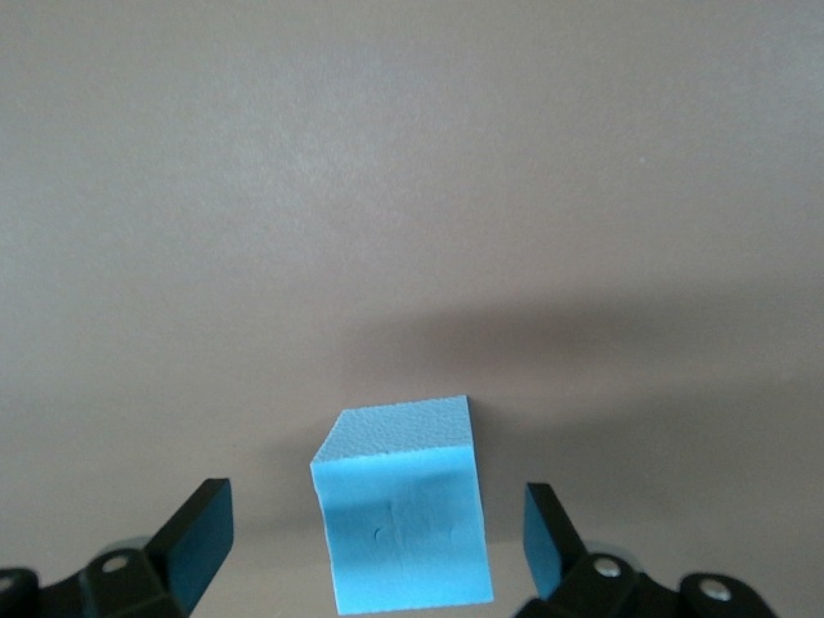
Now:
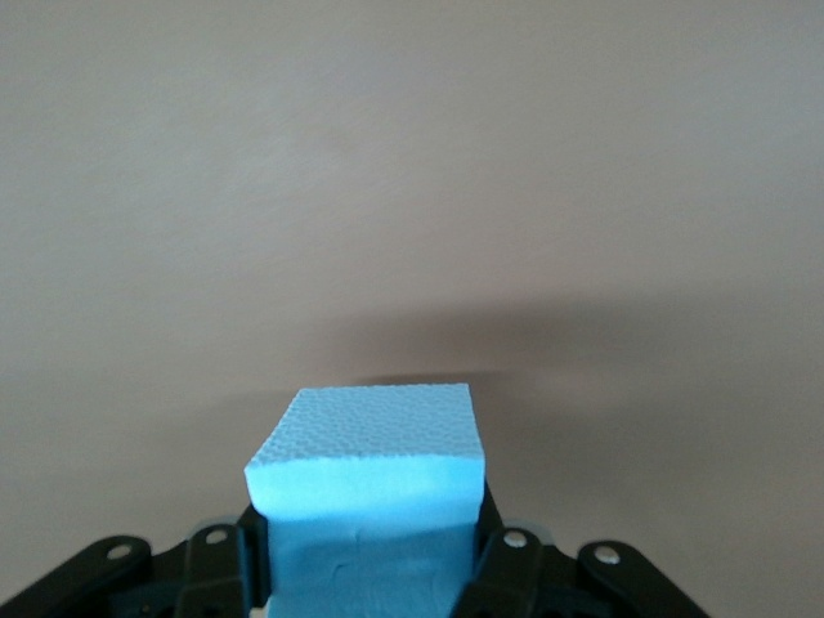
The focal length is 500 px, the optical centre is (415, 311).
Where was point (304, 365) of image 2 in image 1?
[404, 287]
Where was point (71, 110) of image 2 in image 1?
[167, 42]
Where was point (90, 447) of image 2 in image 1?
[196, 380]
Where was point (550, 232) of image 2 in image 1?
[658, 133]
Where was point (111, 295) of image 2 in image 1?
[211, 226]
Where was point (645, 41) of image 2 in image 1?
out of view
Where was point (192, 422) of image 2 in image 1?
[293, 352]
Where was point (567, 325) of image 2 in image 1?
[680, 232]
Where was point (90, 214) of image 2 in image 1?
[189, 145]
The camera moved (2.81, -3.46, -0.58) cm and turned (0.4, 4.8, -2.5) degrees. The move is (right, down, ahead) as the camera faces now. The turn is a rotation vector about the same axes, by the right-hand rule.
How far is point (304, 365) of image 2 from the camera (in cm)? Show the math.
In image 1: (404, 287)
Lens distortion: small
Without the rotation = (404, 287) rotated by (-0.4, -4.8, 2.5) degrees = (363, 289)
Parallax in y = 289 - 365 = -76 px
Pixels from centre = 289 - 311 = -22 px
Depth = (focal length * move down - pixels from centre * move ahead) / parallax = (500 * (-3.46) - (-22) * (-0.58)) / (-76) = (-1730 - 12.76) / (-76) = -1742.76 / (-76) = 22.9 cm
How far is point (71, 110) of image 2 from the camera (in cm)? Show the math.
In image 1: (167, 42)
Lens distortion: small
Without the rotation = (167, 42) rotated by (-0.4, -4.8, 2.5) degrees = (126, 22)
Parallax in y = 22 - 110 = -88 px
Pixels from centre = 22 - 311 = -289 px
Depth = (focal length * move down - pixels from centre * move ahead) / parallax = (500 * (-3.46) - (-289) * (-0.58)) / (-88) = (-1730 - 167.62) / (-88) = -1897.62 / (-88) = 21.6 cm
